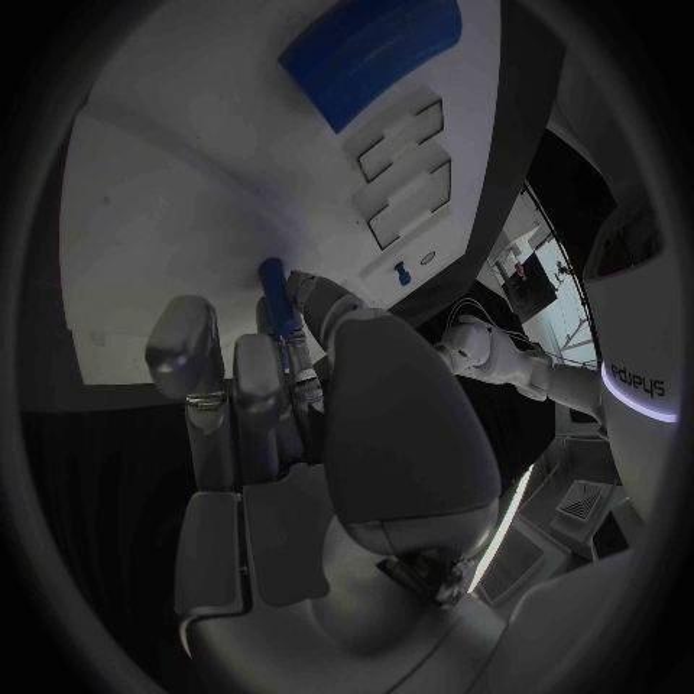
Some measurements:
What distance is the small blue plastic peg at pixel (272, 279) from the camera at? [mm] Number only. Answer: 109
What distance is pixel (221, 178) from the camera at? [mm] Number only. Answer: 61
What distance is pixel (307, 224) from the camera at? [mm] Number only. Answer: 108
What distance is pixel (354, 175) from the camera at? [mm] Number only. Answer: 92
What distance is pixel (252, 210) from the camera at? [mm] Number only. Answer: 83
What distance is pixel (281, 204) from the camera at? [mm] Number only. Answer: 88
